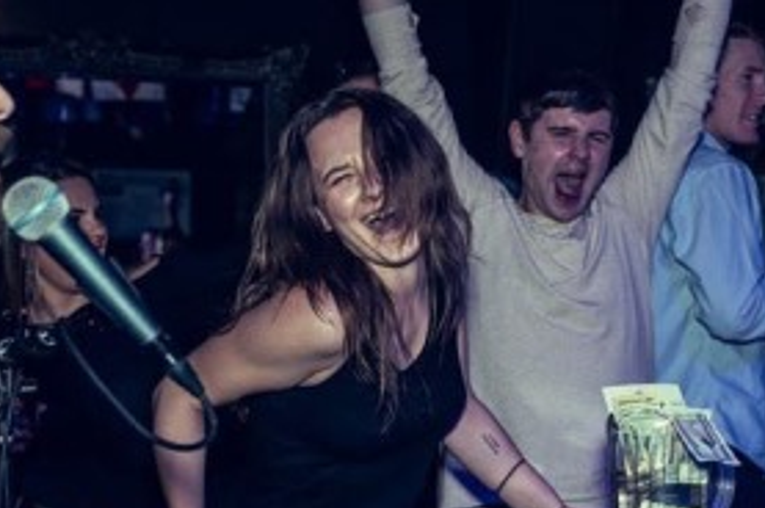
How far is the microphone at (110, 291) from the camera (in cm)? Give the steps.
Edge pixels: (32, 175), (196, 398)
True size parallel to the image plane ≈ 25.7 cm
Size in pixels = √((196 - 32)² + (398 - 175)²) = 277 px
Focal length ≈ 1590 px
Depth = focal length · true size / size in pixels = 1590 · 25.7 / 277 = 147.5 cm
